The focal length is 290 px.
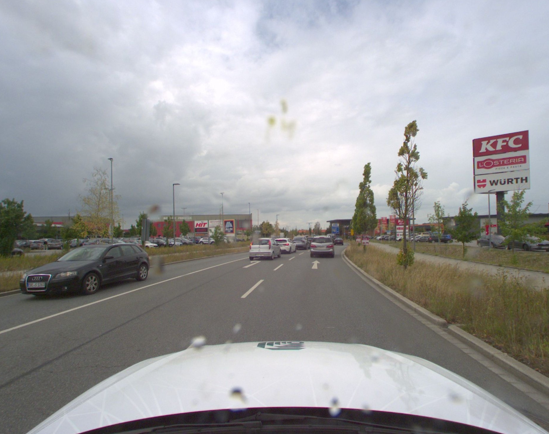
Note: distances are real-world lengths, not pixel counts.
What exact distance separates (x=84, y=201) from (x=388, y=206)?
69.2 ft

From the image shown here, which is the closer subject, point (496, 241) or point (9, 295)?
point (9, 295)

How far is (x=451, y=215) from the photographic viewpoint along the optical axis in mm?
31569

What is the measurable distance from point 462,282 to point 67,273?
10.5 metres

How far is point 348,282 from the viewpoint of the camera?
30.9ft

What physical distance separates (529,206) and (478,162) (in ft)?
146

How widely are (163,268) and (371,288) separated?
11.4 metres

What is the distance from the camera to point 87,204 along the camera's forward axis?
2221cm

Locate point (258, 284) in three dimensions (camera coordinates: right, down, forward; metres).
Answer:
(-0.50, 2.16, 9.07)

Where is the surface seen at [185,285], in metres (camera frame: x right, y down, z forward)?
(-2.88, 2.19, 9.17)

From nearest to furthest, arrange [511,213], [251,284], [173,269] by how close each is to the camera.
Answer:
[251,284]
[173,269]
[511,213]

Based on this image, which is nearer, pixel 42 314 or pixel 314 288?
pixel 42 314

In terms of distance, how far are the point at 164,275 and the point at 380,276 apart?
8.77m

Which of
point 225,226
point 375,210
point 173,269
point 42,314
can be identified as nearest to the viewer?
point 42,314

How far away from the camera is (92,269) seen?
8364mm

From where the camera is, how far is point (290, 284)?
9.05 meters

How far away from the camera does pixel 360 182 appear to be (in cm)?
2306

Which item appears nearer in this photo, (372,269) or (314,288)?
(314,288)

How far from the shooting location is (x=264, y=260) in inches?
717

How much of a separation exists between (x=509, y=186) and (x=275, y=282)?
61.1 metres

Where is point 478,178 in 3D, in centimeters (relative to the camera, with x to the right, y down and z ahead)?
(3903, -710, 5497)

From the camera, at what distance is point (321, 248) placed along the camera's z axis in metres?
20.3

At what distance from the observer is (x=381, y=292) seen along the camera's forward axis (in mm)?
7719
